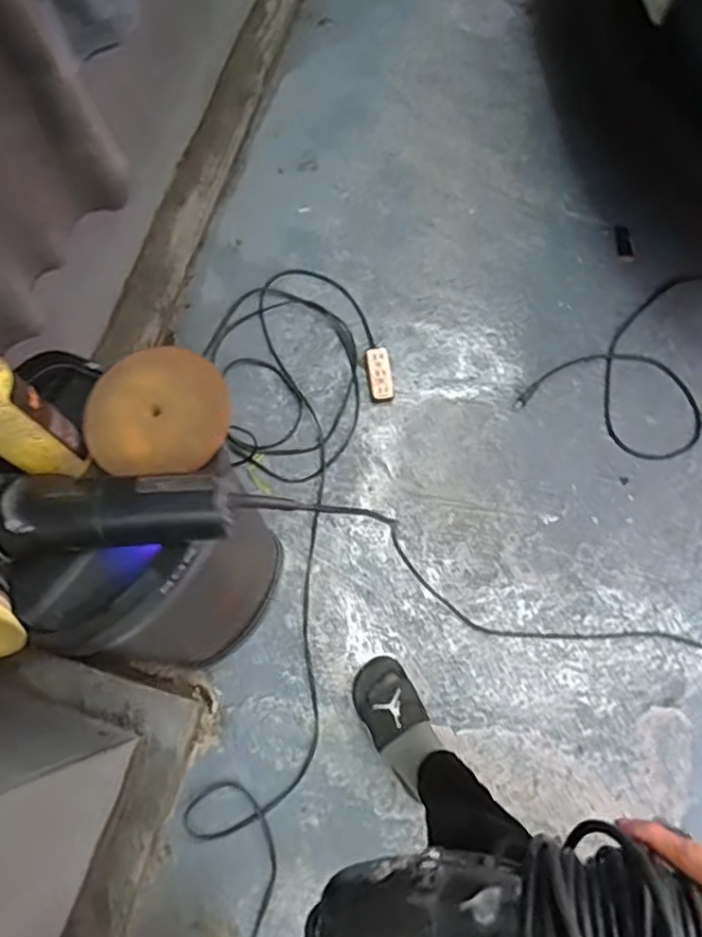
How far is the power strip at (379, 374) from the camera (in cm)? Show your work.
Endpoints: (375, 347), (383, 402)
Actual span ~ 10.9 cm
Span in the image = sqrt((383 - 375)**2 + (402 - 347)**2) = 56 px
Focal length ~ 650 px
Distance from the camera = focal length * actual span / span in the image = 650 * 10.9 / 56 = 126.5 cm
